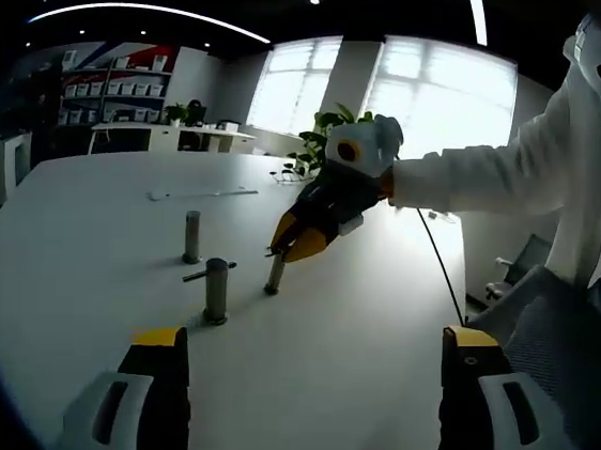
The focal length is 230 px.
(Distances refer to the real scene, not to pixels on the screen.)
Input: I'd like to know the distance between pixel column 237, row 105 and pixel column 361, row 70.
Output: 2.94 metres or so.
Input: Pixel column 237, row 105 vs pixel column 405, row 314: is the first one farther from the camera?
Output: yes
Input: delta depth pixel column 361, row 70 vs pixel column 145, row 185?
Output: Pixel column 361, row 70 is 1.92 metres farther back.
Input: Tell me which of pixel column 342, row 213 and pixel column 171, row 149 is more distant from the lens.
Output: Farther: pixel column 171, row 149
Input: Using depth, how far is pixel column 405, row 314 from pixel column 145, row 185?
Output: Roughly 0.60 metres in a straight line.
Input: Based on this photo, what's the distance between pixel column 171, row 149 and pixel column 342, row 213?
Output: approx 2.97 metres
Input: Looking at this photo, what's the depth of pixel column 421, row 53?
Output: Maybe 1.86 metres.
